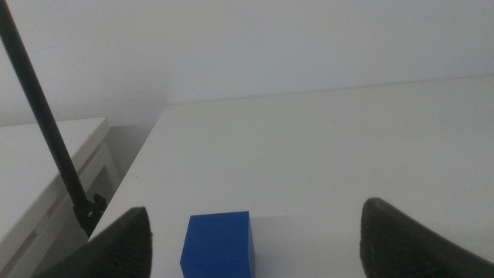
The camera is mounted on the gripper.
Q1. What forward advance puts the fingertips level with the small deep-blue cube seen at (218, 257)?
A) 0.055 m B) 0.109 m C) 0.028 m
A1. B) 0.109 m

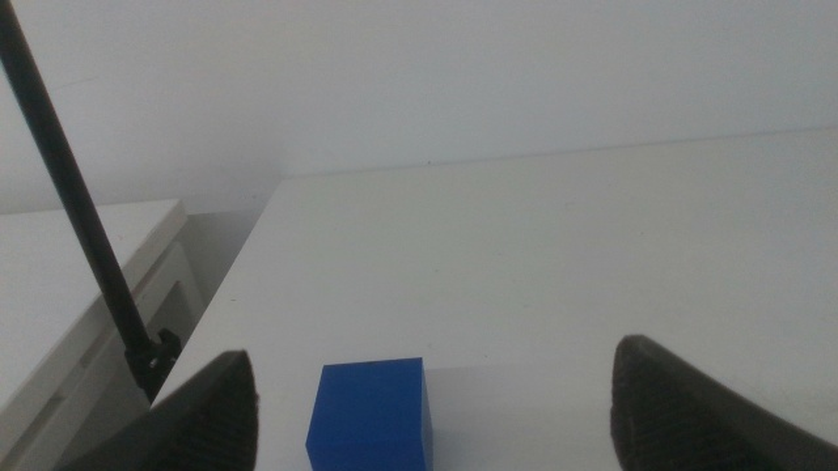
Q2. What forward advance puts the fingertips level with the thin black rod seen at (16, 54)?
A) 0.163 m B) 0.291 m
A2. B) 0.291 m

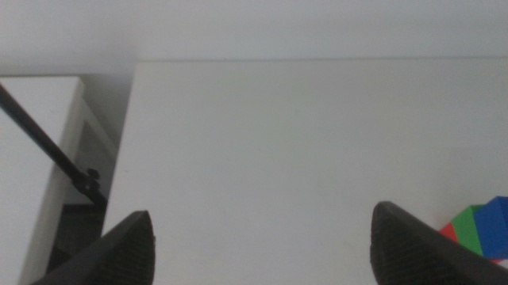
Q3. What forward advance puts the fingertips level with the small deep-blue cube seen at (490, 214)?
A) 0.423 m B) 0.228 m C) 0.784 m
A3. B) 0.228 m

